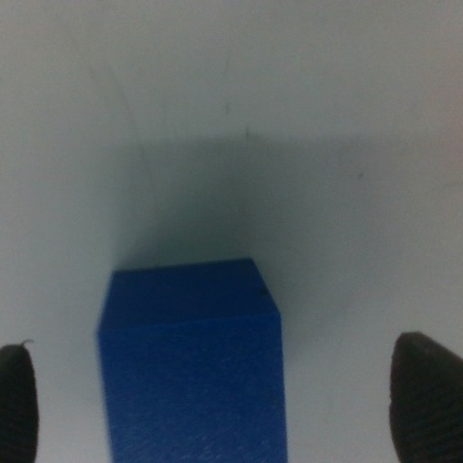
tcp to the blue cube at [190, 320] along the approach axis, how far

About 1.1 in

